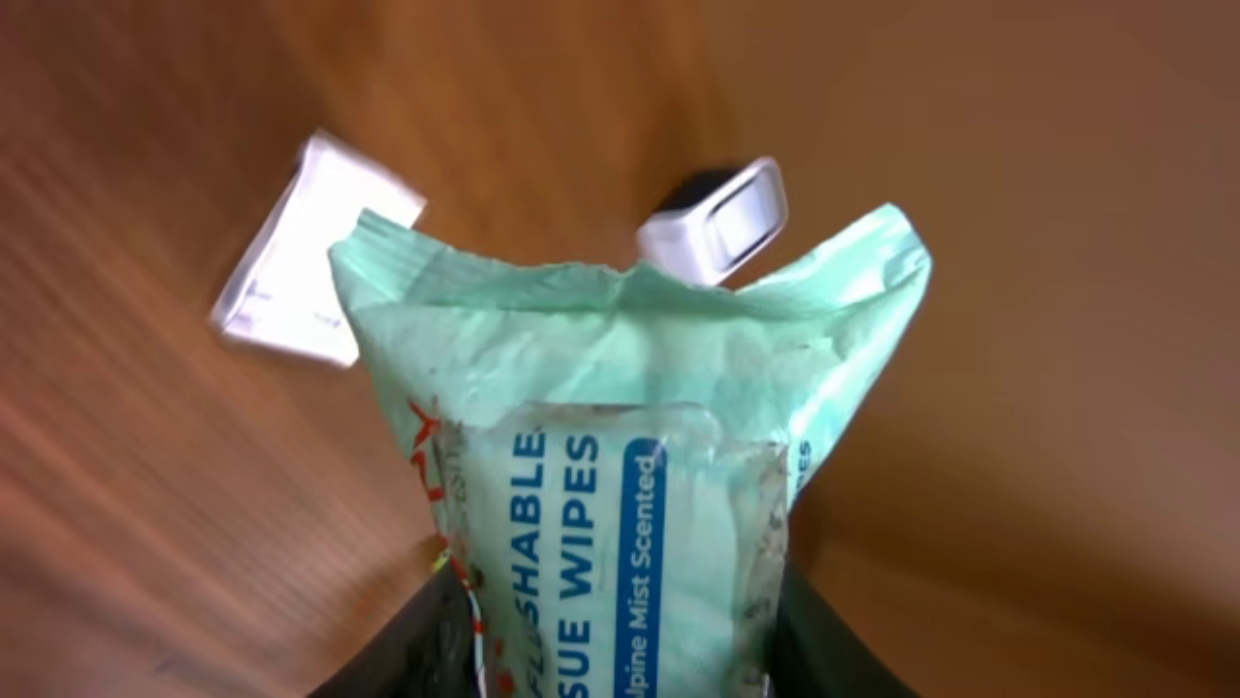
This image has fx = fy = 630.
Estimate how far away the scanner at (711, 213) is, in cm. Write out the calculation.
Actual size ≈ 9.8 cm
Edge pixels: (684, 181), (749, 257)
Size in pixels = √((749 - 684)² + (257 - 181)²) = 100 px
Distance from the camera = focal length × actual size / size in pixels = 630 × 9.8 / 100 = 61.7 cm
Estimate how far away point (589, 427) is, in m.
0.069
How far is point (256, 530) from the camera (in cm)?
37.0
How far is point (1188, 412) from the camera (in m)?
0.597
